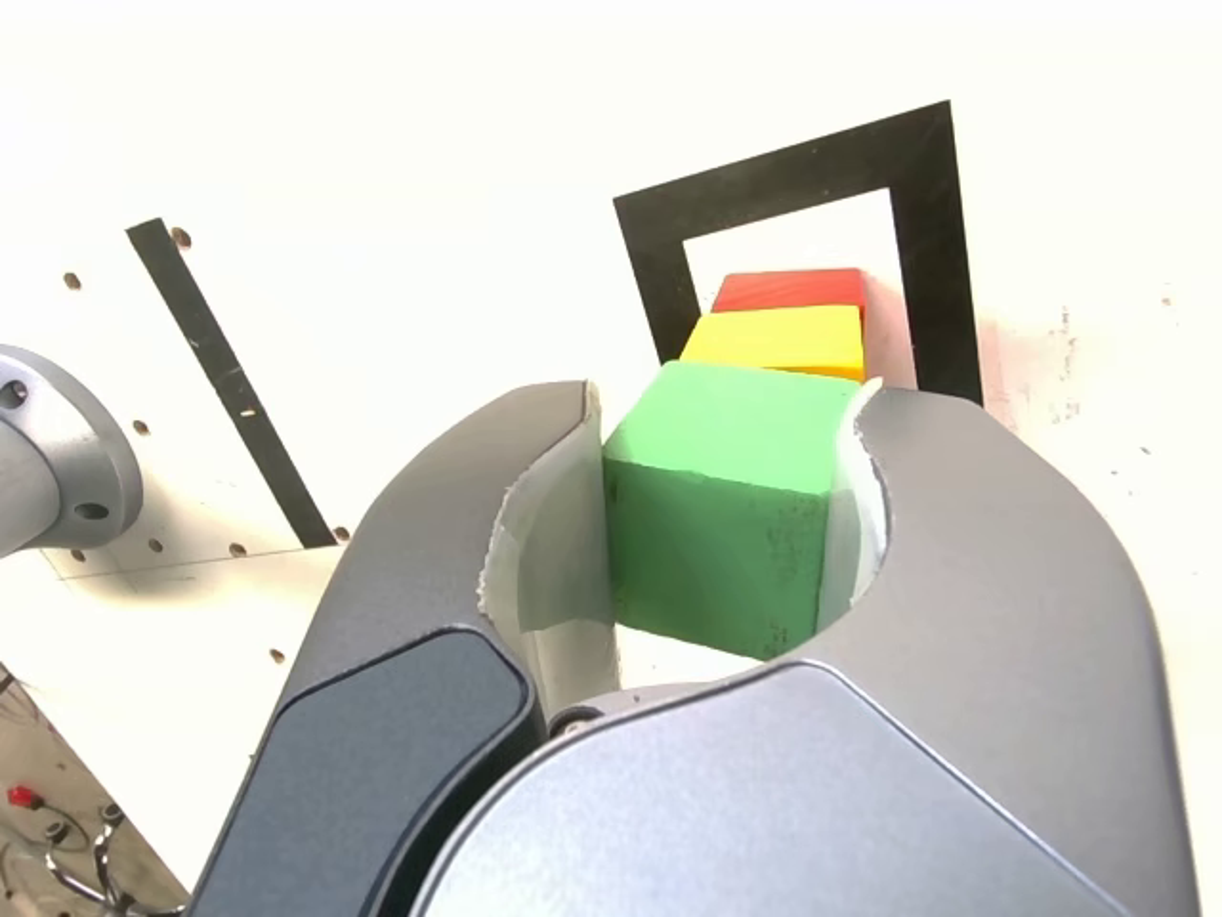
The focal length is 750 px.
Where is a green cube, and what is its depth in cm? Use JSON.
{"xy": [722, 549], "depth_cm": 11.2}
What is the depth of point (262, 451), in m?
0.323
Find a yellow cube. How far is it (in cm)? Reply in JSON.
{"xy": [812, 339], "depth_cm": 17.1}
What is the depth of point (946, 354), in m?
0.229
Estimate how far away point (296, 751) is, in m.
0.065
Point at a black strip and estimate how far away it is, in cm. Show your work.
Position in the image: (167, 268)
Edges: (143, 224), (321, 545)
Size in the image = √((321 - 143)² + (545 - 224)²) = 367 px
Actual size ≈ 14.9 cm
Depth = focal length × actual size / size in the image = 750 × 14.9 / 367 = 30.4 cm
